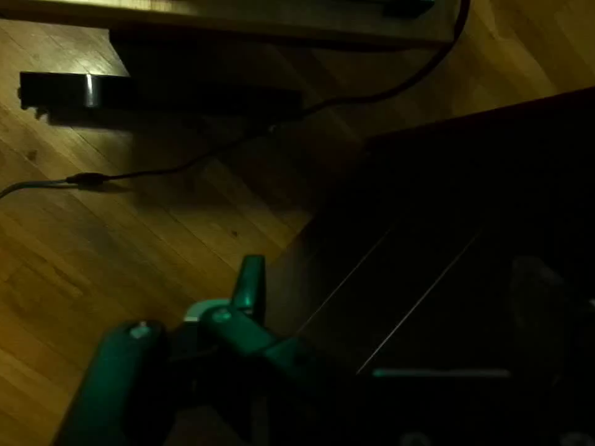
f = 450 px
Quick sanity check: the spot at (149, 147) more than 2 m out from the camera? No.
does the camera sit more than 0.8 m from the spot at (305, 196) Yes.
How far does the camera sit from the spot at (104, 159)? Approx. 1.170 m.
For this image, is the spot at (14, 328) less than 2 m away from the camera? Yes.
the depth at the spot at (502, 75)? Approx. 1.424 m.
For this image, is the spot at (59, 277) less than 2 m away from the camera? Yes.
